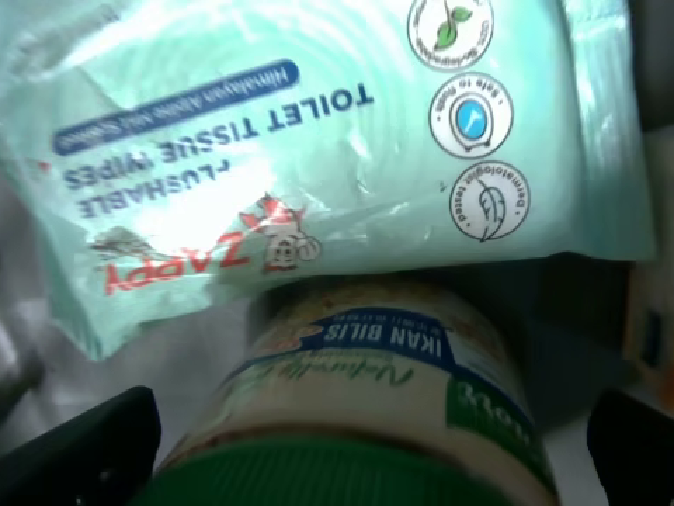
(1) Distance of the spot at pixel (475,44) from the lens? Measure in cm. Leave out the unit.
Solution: 7.5
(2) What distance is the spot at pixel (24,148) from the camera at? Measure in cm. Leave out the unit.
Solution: 9.4
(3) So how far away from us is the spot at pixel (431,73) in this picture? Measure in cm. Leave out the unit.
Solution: 7.7
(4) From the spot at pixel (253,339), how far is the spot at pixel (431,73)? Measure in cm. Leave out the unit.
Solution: 8.1
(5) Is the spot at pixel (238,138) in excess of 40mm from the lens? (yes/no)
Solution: yes
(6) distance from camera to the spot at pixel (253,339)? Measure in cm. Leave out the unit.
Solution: 12.3
